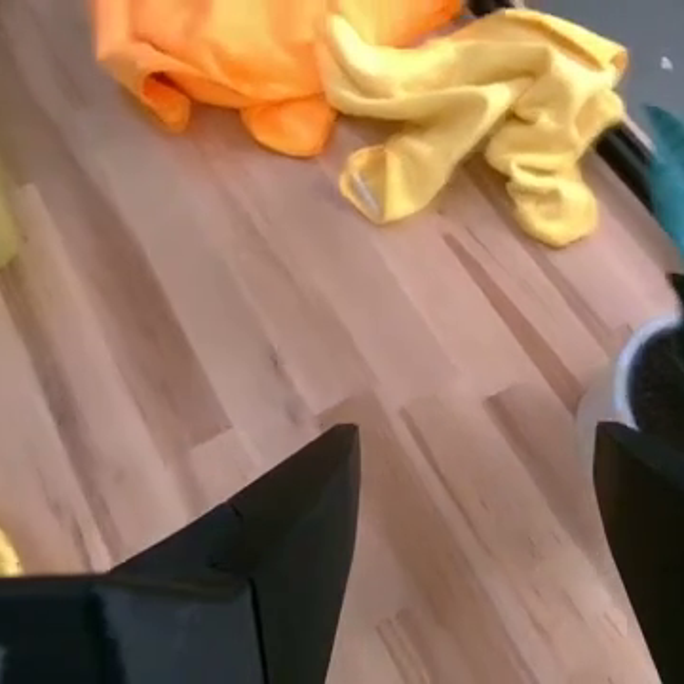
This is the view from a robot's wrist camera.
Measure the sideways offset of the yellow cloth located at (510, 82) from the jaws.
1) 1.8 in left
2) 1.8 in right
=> 2
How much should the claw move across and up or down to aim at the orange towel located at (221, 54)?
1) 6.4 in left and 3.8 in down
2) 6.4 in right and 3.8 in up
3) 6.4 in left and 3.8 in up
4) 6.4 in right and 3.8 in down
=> 3
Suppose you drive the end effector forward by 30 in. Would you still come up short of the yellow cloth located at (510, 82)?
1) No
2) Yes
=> 1
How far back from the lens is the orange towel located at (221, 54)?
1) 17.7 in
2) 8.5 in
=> 1
